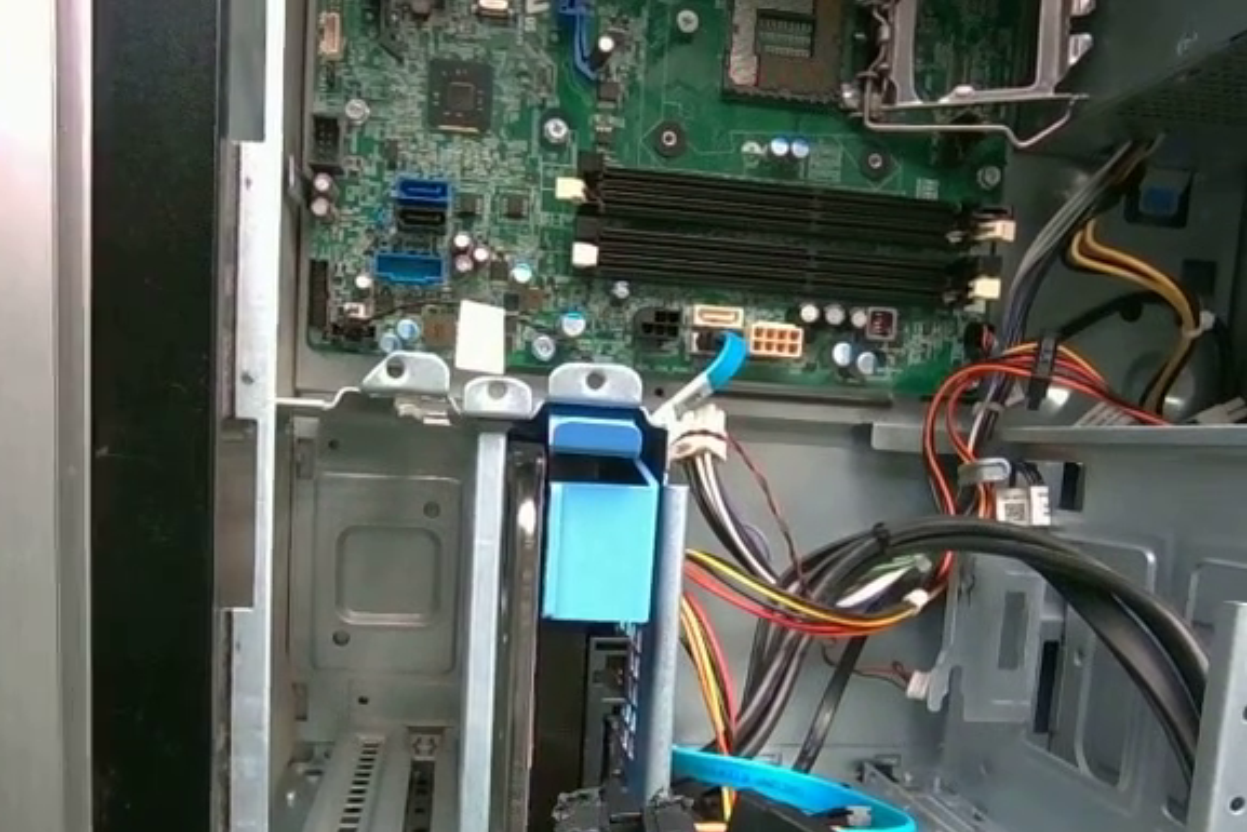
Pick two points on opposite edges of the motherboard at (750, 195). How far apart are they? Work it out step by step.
Real size ~ 24.3 cm
Opposite edges: (305, 188), (996, 200)
Size in pixels = sqrt((996 - 305)**2 + (200 - 188)**2) = 691 px
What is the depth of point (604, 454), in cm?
15.5
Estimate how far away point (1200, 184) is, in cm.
32.6
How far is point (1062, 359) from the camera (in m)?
0.279
